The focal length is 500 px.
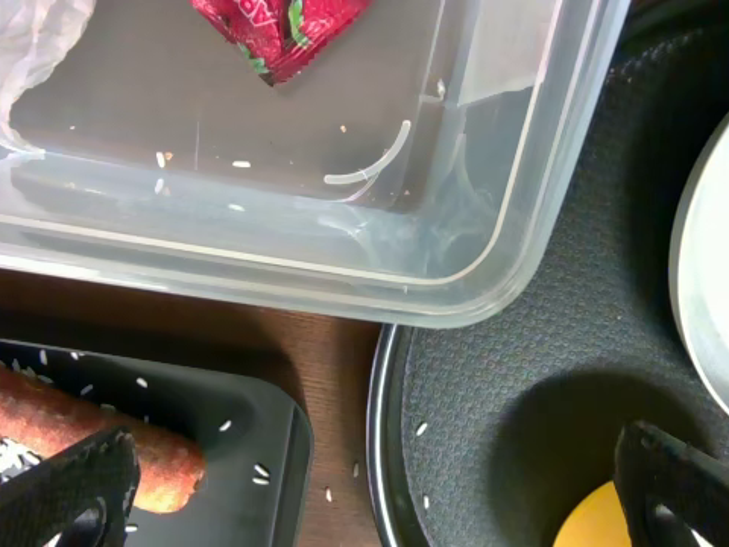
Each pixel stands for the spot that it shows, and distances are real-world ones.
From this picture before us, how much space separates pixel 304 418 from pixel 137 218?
103mm

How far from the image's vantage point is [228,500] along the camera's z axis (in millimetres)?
219

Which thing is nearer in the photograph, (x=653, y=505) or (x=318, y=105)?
(x=653, y=505)

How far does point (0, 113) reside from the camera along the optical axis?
0.563 feet

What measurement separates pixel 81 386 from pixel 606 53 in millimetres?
217

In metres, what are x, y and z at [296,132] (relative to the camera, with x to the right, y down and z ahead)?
(-0.025, -0.053, 0.187)

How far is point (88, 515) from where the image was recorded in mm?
83

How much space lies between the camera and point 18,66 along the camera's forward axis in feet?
0.55

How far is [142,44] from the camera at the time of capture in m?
0.18

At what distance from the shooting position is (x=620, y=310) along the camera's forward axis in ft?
0.68

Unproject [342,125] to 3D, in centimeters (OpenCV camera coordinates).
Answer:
(-0.8, -5.6, 18.7)

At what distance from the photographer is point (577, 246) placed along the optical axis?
20.0cm

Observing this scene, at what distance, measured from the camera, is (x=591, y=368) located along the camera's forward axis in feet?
0.69

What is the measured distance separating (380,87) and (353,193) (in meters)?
0.04

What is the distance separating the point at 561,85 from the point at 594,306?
0.14m

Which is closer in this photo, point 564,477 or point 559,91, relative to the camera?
point 559,91

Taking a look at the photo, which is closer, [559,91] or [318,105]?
[559,91]

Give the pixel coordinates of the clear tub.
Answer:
(350, 259)
